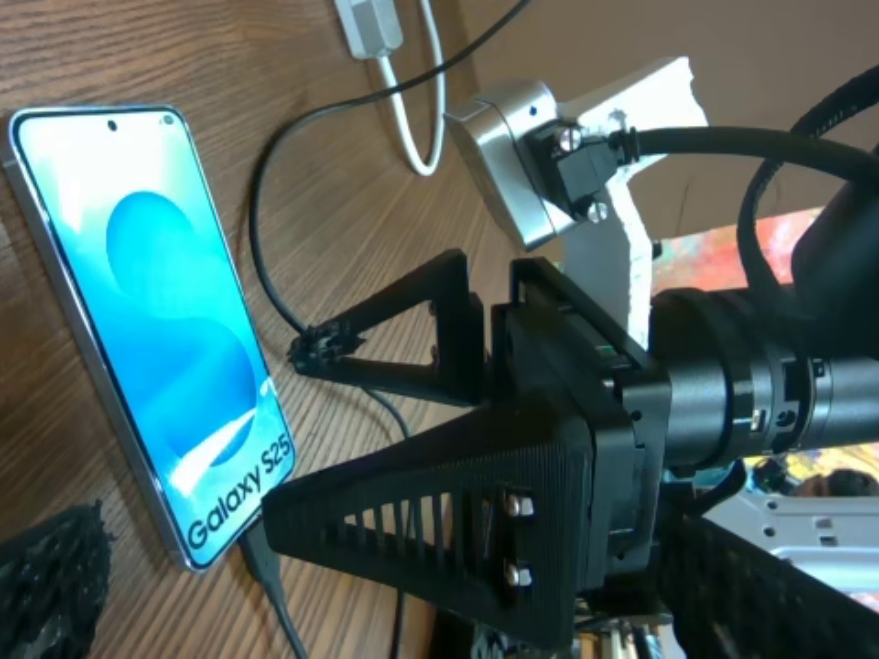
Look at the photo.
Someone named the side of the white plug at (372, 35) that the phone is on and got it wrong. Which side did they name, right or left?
right

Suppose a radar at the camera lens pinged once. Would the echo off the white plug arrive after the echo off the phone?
yes

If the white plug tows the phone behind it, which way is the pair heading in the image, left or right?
right

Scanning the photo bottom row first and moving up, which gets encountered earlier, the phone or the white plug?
the phone

